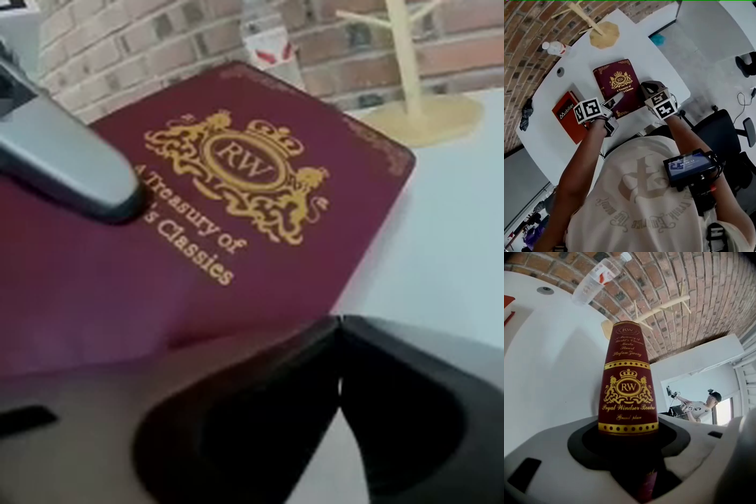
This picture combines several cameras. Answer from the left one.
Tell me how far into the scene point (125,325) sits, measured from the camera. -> roughly 117 mm
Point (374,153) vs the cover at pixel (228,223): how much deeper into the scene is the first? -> roughly 33 mm
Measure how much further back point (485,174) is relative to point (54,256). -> roughly 92 mm
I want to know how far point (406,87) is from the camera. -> roughly 304 mm
